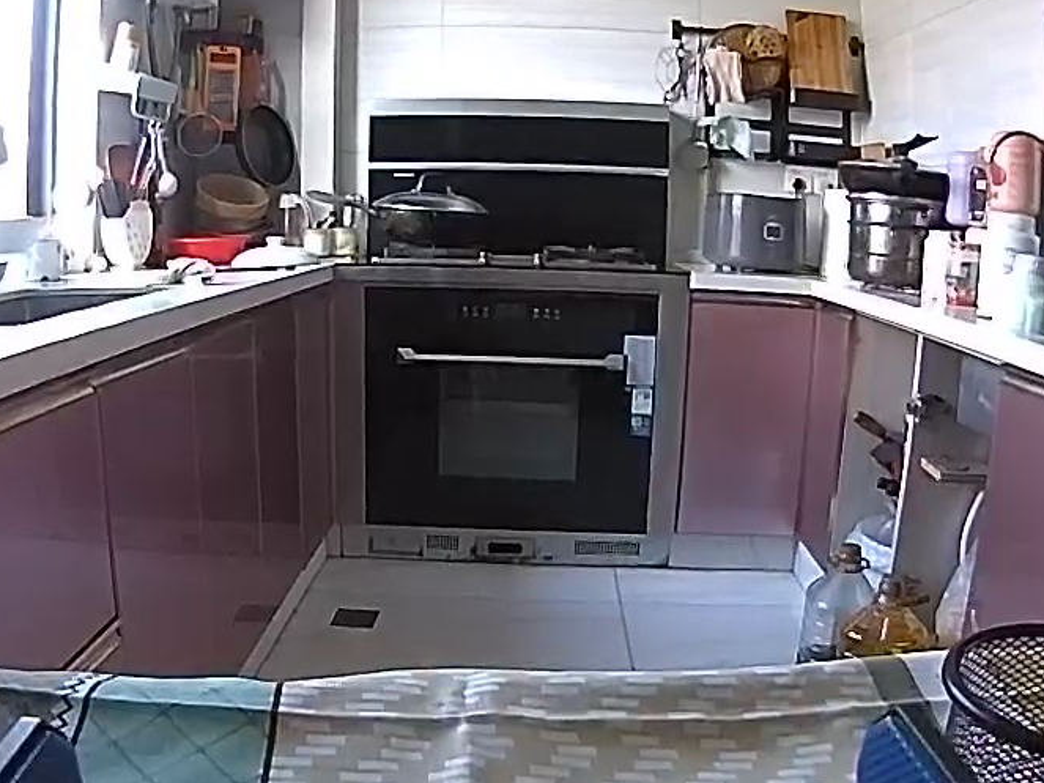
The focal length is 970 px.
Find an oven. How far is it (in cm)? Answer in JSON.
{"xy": [518, 397], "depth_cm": 249.1}
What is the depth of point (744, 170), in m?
2.777
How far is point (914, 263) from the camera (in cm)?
203.7
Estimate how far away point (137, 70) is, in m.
2.211
